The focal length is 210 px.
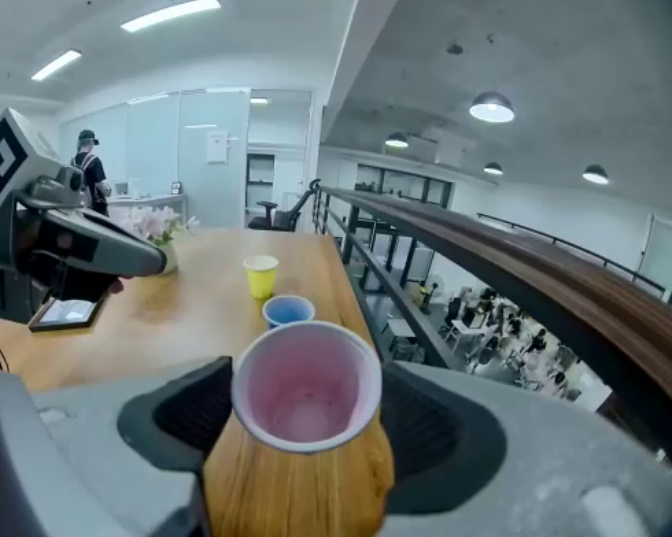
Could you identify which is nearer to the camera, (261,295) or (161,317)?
(161,317)

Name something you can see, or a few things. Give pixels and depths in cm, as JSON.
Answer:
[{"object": "red cup", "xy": [307, 385], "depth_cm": 11.1}]

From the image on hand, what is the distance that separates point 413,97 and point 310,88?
2.585 metres

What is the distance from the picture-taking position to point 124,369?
19.0cm

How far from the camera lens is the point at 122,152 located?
2.103m

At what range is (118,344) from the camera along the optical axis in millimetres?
220

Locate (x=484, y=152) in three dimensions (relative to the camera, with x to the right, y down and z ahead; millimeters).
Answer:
(4236, -3109, 4792)

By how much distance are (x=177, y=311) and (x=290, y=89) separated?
3306 millimetres

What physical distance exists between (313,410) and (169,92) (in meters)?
4.171

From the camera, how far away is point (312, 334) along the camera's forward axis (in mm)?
109

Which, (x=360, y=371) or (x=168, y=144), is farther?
(x=168, y=144)

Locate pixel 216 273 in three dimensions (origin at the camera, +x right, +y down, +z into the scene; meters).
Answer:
(-0.320, 0.015, 0.497)

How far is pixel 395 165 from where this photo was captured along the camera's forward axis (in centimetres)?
549.1

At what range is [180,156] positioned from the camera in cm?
241.2

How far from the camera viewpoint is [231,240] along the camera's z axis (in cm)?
75.0

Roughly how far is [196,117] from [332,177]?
3836mm

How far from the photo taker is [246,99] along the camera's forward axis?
2.299 m

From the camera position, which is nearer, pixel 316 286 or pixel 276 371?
pixel 276 371
